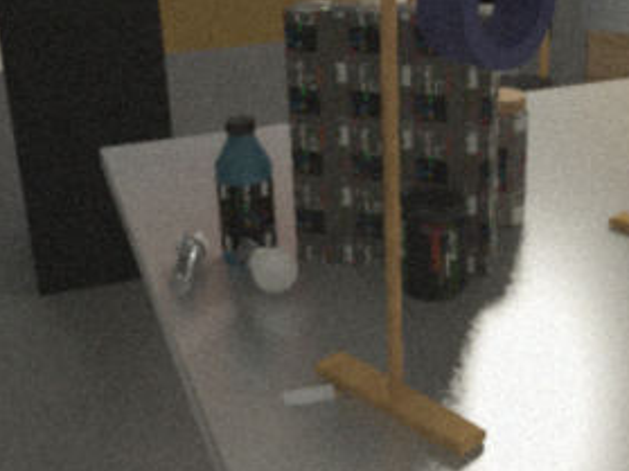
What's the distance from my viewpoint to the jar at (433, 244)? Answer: That's 877 mm.
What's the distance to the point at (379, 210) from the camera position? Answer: It's 954 mm away.
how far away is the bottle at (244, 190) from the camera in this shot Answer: That's 965 mm.
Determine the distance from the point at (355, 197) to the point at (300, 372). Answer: It comes to 221 mm.
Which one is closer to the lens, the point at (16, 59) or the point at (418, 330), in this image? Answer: Closer: the point at (418, 330)
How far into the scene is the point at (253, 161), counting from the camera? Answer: Estimated at 961 mm.
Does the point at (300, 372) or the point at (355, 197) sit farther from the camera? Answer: The point at (355, 197) sits farther back.
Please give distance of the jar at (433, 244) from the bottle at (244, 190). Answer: It comes to 207 mm.
